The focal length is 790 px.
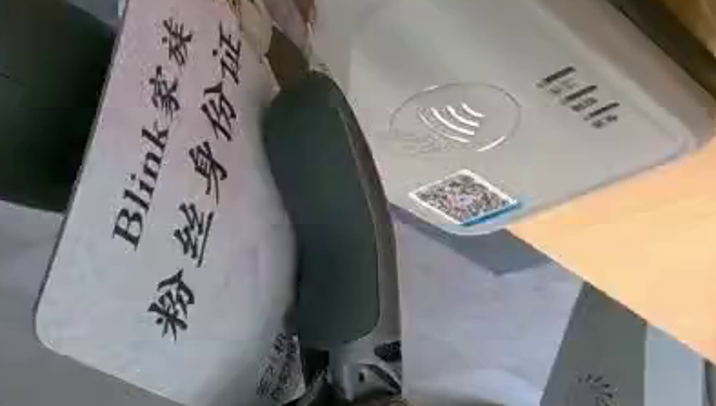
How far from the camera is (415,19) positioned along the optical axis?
16.6 centimetres

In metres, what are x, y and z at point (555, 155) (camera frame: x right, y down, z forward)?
(0.048, -0.011, 0.196)

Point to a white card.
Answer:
(162,166)

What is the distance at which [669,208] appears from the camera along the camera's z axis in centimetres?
26.6

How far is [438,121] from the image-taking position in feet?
0.624

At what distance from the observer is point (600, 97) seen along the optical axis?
0.583ft

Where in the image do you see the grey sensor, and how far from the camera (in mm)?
[482,44], 169 mm

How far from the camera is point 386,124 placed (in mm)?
194

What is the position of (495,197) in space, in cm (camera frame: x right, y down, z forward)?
(3.7, -0.1, 21.3)

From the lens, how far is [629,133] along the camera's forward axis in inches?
7.36

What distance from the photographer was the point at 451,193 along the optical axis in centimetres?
21.5

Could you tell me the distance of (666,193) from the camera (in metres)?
0.259
